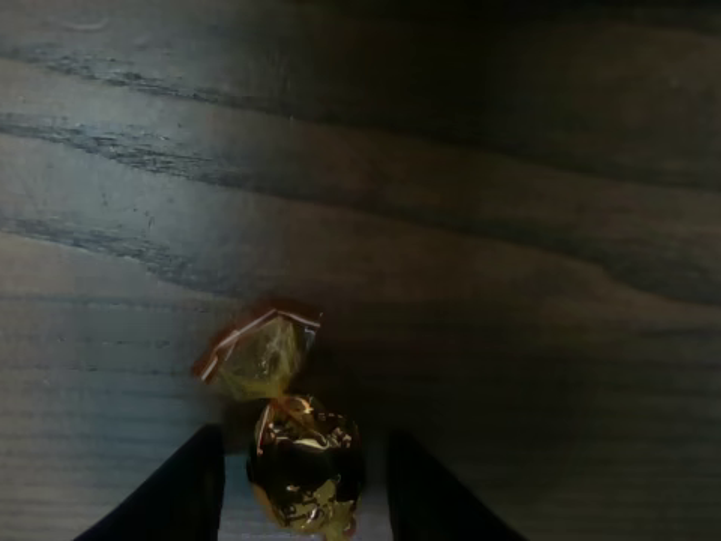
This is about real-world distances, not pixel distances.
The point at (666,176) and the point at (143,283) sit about one hundred millimetres from each other.
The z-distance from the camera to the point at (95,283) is eighty-nine millimetres.
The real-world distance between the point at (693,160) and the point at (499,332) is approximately forty-seven millimetres.
